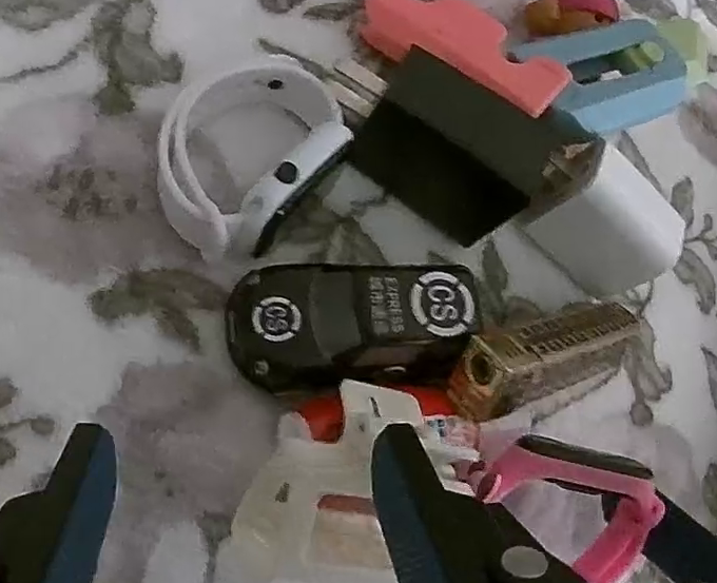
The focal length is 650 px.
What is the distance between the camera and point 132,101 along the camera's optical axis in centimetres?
17.6

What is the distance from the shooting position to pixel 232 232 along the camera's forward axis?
0.157 meters

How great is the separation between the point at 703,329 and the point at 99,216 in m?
0.242

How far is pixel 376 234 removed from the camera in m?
0.197

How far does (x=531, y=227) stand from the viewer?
0.214 m

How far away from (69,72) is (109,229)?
5.2 cm

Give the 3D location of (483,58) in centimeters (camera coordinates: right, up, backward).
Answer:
(4.2, 7.3, -19.5)

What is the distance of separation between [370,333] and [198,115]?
80 millimetres

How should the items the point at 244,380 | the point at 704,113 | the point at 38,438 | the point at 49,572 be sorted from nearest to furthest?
the point at 49,572, the point at 38,438, the point at 244,380, the point at 704,113

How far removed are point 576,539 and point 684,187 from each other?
166mm

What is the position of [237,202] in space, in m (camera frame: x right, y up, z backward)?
(-0.034, 0.025, -0.181)

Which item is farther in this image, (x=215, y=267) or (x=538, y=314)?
(x=538, y=314)

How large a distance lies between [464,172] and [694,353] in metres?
0.145

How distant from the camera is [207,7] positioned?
0.195m

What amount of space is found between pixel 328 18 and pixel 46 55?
0.319 ft

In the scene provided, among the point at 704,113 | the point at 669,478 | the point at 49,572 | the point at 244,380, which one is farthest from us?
the point at 704,113

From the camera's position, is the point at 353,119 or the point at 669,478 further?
the point at 669,478

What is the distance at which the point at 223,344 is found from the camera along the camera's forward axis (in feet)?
0.557

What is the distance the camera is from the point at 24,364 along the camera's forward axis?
0.482 ft

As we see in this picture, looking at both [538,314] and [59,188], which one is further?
[538,314]

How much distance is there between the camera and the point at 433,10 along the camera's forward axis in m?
0.201

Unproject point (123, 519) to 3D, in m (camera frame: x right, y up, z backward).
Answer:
(-0.057, -0.058, -0.148)

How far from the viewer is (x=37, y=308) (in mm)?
152
